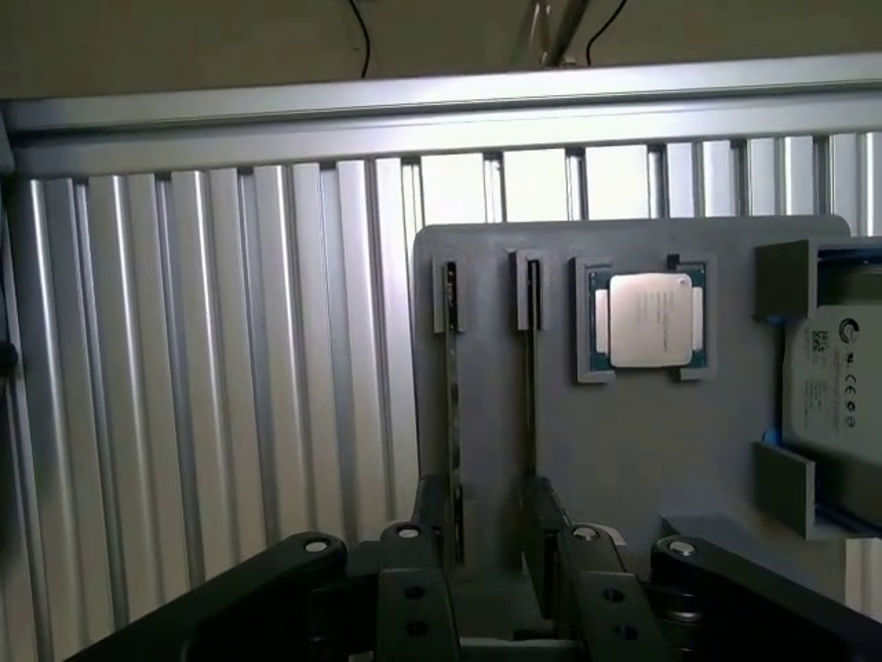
Q1. Let me know whether the processor chip at (653, 330) exceeds 0.06 meters in width. True or false?
A1. False.

